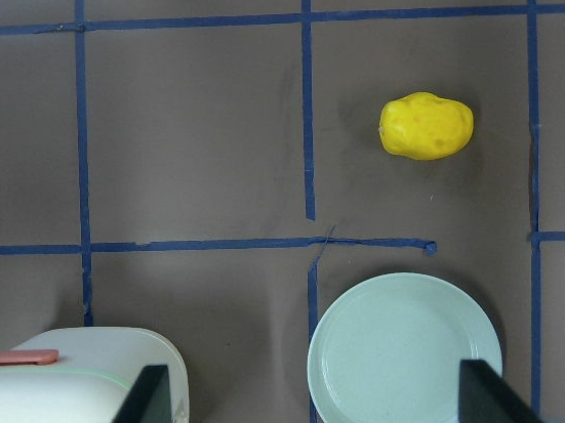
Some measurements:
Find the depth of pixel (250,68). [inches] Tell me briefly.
19.7 in from the camera.
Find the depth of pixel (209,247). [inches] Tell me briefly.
20.2 in from the camera.
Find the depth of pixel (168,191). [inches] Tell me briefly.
20.1 in from the camera.
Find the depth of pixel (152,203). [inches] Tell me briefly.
20.1 in from the camera.
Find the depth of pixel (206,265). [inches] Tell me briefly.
20.2 in from the camera.
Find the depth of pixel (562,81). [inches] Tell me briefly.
19.5 in from the camera.
